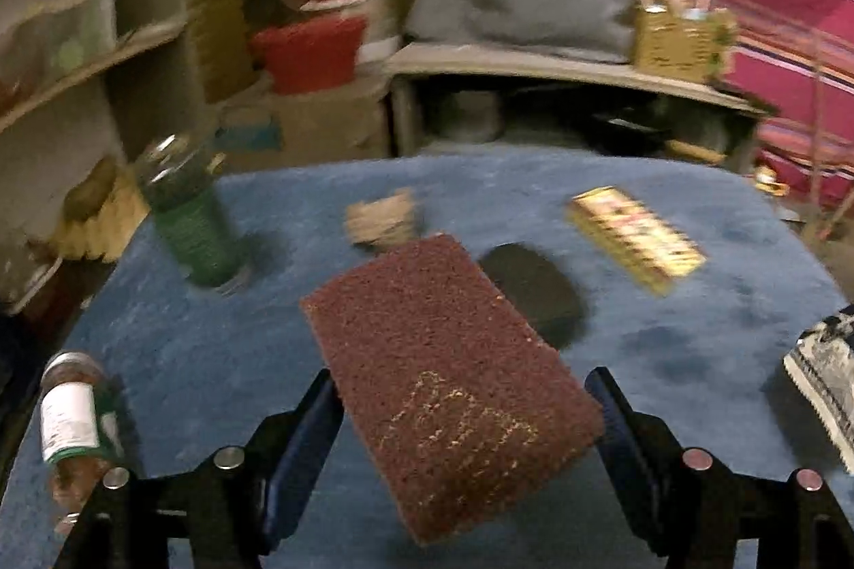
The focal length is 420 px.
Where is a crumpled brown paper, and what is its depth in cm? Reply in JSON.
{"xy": [384, 220], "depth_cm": 31.4}
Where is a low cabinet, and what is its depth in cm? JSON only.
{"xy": [564, 75], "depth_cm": 66.5}
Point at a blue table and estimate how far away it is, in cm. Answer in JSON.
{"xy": [188, 340], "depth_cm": 26.1}
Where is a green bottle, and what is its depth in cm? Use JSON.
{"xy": [188, 224], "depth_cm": 24.3}
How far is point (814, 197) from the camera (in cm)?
105.9
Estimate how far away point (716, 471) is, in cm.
6.4
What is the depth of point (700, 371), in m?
0.238
